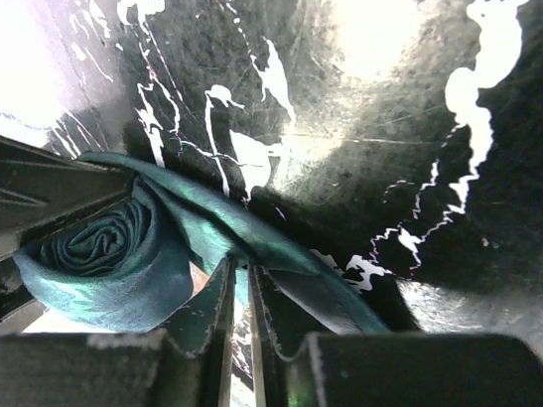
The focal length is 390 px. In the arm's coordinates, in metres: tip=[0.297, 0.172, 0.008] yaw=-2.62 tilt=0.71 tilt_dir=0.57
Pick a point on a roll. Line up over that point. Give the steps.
Roll: pixel (103, 246)
Going straight down, the gripper lands at: (241, 266)
Offset right in the image ~ -0.045 m
Offset up in the image ~ 0.005 m
Image right, in the arm's axes = (cos(yaw), sin(yaw)) = (cos(-2.62), sin(-2.62)) = (-0.867, -0.498)
Image up, in the arm's axes = (-sin(yaw), cos(yaw)) = (0.498, -0.867)
Move = offset right * image right + offset up * image up = -0.045 * (-0.867, -0.498) + 0.005 * (0.498, -0.867) = (0.042, 0.018) m
Target = tip + move = (0.297, 0.172) + (0.042, 0.018) = (0.339, 0.190) m
Length of the move = sqrt(0.042**2 + 0.018**2) = 0.046 m
Lined up before moving (within 0.02 m)? 0.046 >= 0.02, so no
